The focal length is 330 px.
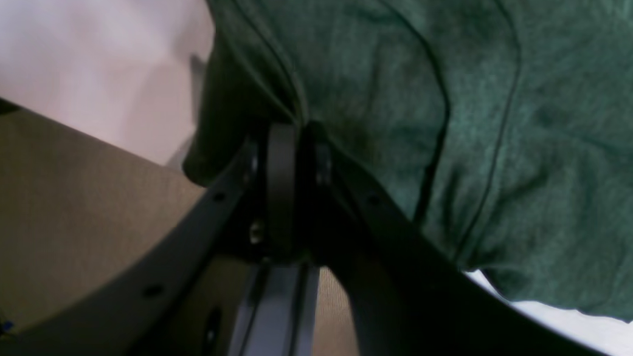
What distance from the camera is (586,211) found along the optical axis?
0.447ft

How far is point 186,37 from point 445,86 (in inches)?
4.18

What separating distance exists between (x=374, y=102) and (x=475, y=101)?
0.115 feet

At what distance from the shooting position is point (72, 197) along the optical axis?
1.005 meters

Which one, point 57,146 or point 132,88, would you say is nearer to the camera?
point 132,88

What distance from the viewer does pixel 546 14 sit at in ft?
0.369

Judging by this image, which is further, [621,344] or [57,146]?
[57,146]

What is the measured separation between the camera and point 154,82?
0.487ft

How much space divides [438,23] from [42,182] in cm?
125.0

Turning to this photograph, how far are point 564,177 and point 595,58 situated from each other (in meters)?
0.043

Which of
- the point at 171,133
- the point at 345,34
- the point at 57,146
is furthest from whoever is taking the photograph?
the point at 57,146

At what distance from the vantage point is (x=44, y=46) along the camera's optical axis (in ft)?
0.467

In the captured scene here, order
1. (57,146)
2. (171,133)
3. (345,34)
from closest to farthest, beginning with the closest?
(345,34) → (171,133) → (57,146)

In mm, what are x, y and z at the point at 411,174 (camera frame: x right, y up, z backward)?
(37, 2, -134)

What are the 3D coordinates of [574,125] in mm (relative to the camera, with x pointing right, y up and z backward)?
(94, 19, -127)

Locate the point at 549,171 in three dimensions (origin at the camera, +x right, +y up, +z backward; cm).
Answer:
(8.8, 0.3, -13.1)

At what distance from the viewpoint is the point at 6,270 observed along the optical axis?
1.166 metres

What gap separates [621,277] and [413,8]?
0.451ft

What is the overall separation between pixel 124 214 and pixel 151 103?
103.5 centimetres

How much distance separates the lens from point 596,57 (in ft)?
0.381

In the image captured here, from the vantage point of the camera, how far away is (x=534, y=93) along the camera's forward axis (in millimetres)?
122

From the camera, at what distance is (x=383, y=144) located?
0.420ft

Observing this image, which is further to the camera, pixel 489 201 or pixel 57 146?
pixel 57 146
